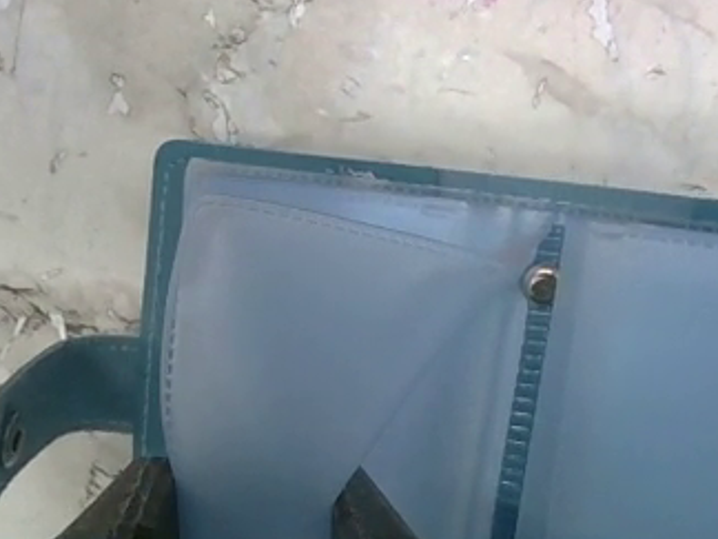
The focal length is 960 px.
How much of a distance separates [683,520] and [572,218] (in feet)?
0.147

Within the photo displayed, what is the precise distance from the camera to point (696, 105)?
7.04 inches

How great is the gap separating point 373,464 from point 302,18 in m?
0.093

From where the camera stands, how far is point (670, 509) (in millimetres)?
133

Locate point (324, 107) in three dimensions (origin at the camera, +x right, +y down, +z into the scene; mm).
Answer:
(-7, -31, 192)

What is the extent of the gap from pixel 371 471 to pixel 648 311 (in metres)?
0.046

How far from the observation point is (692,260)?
0.132 metres

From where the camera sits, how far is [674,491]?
133mm

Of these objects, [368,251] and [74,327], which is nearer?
[368,251]

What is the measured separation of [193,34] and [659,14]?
0.088 meters

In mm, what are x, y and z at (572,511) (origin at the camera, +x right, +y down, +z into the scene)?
(31, 35, 138)

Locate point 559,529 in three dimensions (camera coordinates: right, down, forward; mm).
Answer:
(29, 38, 139)

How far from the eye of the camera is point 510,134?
0.185 metres

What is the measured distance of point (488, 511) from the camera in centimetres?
14.2

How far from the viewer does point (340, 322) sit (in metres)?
0.143

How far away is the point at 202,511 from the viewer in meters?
0.141

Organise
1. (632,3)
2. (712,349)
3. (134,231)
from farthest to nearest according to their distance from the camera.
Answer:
(134,231) → (632,3) → (712,349)

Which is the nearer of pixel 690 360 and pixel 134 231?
pixel 690 360

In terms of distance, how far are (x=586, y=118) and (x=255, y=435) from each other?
0.286 feet

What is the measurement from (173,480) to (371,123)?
3.36 inches

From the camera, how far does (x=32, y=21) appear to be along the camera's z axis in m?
0.203

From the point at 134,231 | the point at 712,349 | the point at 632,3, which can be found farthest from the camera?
the point at 134,231

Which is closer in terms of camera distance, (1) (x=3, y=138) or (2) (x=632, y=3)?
(2) (x=632, y=3)
